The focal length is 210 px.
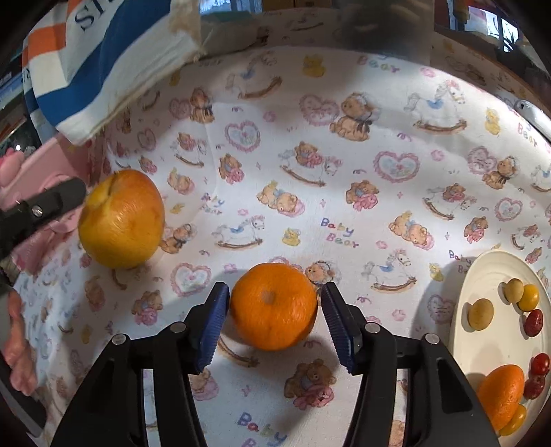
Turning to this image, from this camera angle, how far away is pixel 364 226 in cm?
17.9

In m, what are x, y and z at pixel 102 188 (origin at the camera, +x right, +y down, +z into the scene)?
(-0.149, -0.037, 0.135)

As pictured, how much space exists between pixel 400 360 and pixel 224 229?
16.9 centimetres

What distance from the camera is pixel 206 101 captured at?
0.153 metres

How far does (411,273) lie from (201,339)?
0.156 m

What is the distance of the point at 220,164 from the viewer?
0.208m

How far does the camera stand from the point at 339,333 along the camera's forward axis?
80mm

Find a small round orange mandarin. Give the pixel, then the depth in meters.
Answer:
[273,306], 0.097 meters

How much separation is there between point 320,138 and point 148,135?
196mm

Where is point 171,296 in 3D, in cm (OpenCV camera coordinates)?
(-8.1, 5.0, 14.5)

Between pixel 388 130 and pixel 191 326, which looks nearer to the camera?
pixel 191 326

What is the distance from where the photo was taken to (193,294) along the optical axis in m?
0.146

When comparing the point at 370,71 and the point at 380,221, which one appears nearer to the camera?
the point at 370,71

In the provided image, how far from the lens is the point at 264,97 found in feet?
0.446

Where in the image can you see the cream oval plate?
[482,275]

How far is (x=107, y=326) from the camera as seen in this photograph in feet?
0.407

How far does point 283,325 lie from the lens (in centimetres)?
9.4

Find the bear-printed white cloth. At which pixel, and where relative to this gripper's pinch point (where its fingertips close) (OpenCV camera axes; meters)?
(343, 213), offset (0.062, -0.054, 0.058)

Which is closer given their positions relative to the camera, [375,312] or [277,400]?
[277,400]

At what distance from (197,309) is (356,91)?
15.6 cm
